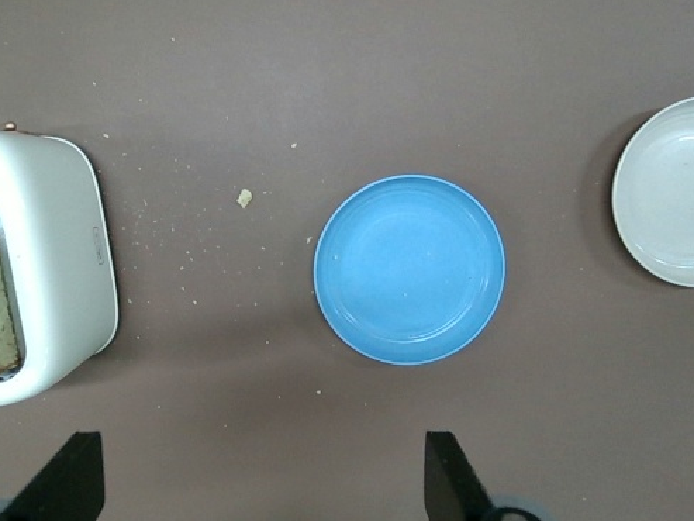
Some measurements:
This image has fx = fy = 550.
Question: Taking the blue plate seen at [408, 268] as reference, does the white toaster lie to the right or left of it in the picture?
Answer: left

Question: Would a 7 inches forward shift leave the gripper's fingertips short of the blue plate seen at [408, 268]? (yes/no)
Answer: yes

